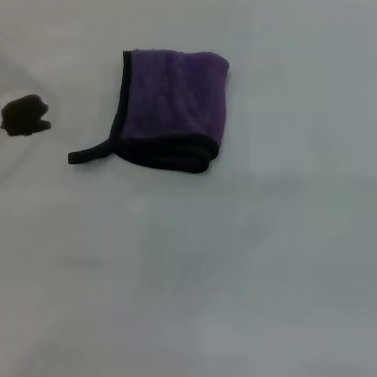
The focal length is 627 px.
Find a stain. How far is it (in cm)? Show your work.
Position in the image: (26, 115)
Edges: (1, 123), (48, 109)
Apparent size = √((48 - 1)² + (123 - 109)²) = 49 px
True size ≈ 4.3 cm
Depth = focal length · true size / apparent size = 627 · 4.3 / 49 = 55.0 cm
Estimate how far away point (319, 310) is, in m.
0.489
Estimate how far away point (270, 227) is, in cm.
52.5
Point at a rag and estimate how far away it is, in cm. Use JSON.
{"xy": [172, 106], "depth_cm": 56.0}
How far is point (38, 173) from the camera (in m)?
0.555
